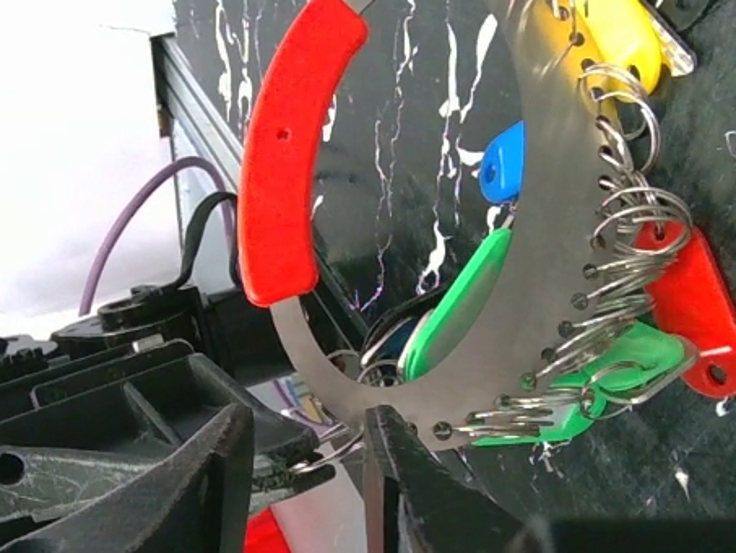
If you're looking at the red grip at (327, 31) in the image and want to look at the red segment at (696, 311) next, which way do you shift your gaze, right or left?
[1] right
[2] left
1
If the image were mistakenly rotated a full 360 degrees, which side of centre would the red segment land on, left or right?
[1] right
[2] left
1
In standard image coordinates, where y grows downward, which of the red segment or the red grip has the smaller y value?
[1] the red grip
[2] the red segment
1
